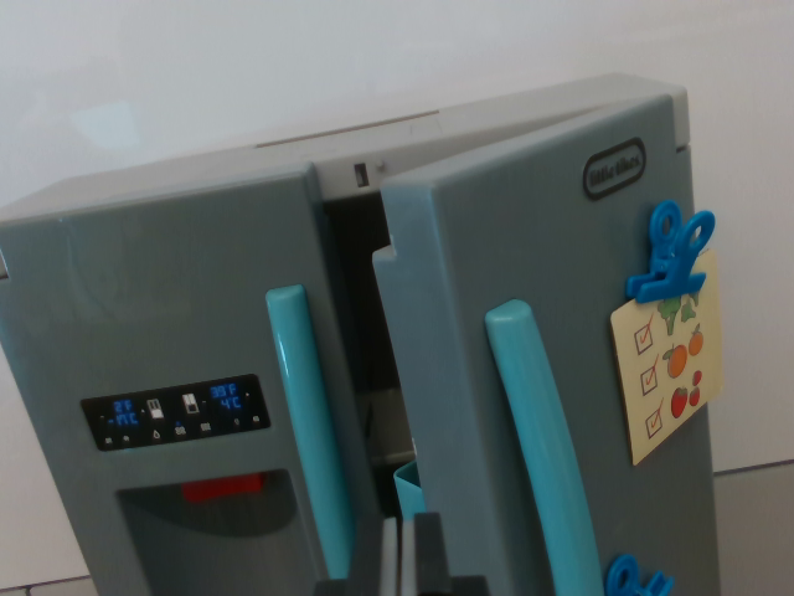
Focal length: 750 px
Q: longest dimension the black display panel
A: Approximately 84 millimeters.
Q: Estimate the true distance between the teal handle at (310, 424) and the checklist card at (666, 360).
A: Approximately 163 millimeters.
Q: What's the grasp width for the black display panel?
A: Approximately 27 millimeters.
